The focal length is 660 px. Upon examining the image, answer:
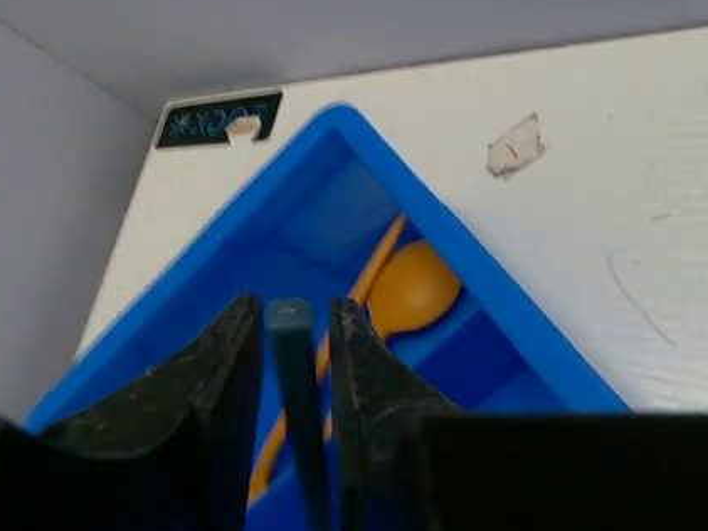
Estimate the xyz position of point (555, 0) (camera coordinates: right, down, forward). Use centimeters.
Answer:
(8.3, -10.9, 27.0)

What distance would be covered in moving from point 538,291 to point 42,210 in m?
0.330

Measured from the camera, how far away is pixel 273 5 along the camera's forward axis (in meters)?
0.321

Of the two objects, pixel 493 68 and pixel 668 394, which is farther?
pixel 493 68

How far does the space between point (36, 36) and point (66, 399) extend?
0.261m

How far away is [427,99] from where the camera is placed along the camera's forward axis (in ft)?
1.065

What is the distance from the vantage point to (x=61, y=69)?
43.3 cm

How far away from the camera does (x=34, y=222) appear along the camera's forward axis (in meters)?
0.425

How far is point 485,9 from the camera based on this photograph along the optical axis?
28.7cm

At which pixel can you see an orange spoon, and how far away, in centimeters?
(412, 289), 27.7 centimeters

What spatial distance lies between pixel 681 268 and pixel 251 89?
0.881 ft

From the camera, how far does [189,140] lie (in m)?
0.425

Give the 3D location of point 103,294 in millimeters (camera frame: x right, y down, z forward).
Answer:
(-162, 19, 420)

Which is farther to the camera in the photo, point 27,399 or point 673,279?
point 27,399

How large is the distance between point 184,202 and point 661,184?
0.887ft

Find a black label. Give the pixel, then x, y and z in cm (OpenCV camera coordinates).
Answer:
[217, 118], at (-8.7, -9.4, 41.4)

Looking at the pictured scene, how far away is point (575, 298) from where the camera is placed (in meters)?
0.253

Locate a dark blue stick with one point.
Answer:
[298, 380]

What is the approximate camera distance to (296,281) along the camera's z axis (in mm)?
285

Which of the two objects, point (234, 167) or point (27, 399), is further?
point (27, 399)
